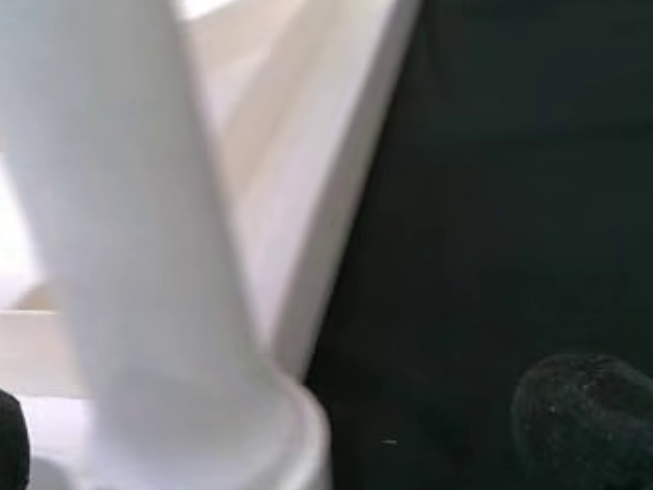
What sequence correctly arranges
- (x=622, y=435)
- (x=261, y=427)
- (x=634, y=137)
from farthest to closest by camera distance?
(x=634, y=137) > (x=261, y=427) > (x=622, y=435)

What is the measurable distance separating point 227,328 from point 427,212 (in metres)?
0.171

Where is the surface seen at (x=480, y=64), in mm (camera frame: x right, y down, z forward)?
(72, -86, 411)

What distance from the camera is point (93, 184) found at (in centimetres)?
11.1

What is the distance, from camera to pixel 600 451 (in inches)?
3.25

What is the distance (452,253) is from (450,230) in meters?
0.015

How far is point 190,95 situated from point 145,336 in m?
0.038

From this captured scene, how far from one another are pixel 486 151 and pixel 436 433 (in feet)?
0.518

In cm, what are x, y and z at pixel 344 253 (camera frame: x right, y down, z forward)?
(0.5, 0.3, 27.4)

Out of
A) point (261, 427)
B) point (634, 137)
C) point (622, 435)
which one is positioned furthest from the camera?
point (634, 137)

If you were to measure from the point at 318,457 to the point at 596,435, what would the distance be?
0.241 feet

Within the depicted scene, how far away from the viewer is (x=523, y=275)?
25.8 centimetres

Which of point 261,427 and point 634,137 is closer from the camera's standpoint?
point 261,427

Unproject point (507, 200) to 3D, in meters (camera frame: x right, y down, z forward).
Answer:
(0.063, -0.015, 0.297)

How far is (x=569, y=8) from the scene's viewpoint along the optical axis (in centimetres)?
47.2

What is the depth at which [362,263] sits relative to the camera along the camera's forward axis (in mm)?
269

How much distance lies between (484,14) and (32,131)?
1.311 ft

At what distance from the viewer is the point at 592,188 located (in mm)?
303

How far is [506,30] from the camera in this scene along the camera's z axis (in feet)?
1.468

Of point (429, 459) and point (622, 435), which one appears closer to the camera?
point (622, 435)

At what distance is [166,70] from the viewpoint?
0.369 feet

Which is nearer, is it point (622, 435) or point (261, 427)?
point (622, 435)

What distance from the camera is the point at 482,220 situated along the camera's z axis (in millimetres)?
287
